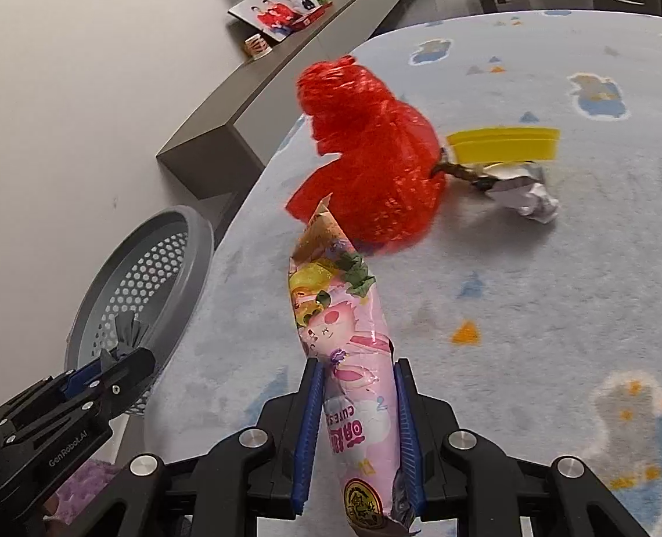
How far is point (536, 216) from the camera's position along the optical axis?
18.1 cm

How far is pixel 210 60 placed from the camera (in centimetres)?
102.8

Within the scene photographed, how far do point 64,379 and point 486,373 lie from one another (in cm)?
25.9

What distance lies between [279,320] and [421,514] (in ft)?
0.63

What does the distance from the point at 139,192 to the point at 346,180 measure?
857 millimetres

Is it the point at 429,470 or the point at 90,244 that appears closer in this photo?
the point at 429,470

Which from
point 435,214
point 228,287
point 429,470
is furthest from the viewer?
point 228,287

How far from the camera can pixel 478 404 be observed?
0.15 meters

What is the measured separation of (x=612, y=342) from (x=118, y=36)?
1.21 m

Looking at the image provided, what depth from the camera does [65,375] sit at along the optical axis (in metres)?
0.18

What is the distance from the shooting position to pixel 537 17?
359 mm

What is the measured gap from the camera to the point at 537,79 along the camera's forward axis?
10.69 inches

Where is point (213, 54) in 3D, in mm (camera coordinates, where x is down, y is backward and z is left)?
(-750, -1036, 417)

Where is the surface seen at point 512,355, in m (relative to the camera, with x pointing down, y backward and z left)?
(0.042, -0.157, -0.089)

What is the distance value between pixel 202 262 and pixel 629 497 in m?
0.35

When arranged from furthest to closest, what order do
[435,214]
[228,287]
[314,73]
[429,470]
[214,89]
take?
1. [214,89]
2. [228,287]
3. [435,214]
4. [314,73]
5. [429,470]

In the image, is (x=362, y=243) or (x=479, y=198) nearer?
(x=479, y=198)

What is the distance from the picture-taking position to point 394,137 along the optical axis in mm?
221

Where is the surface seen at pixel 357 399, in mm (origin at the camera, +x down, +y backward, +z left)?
(39, -101, -8)

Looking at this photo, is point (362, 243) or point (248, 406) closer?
point (248, 406)

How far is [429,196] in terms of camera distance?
224mm

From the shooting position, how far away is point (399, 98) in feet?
1.14

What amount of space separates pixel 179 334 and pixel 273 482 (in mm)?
245
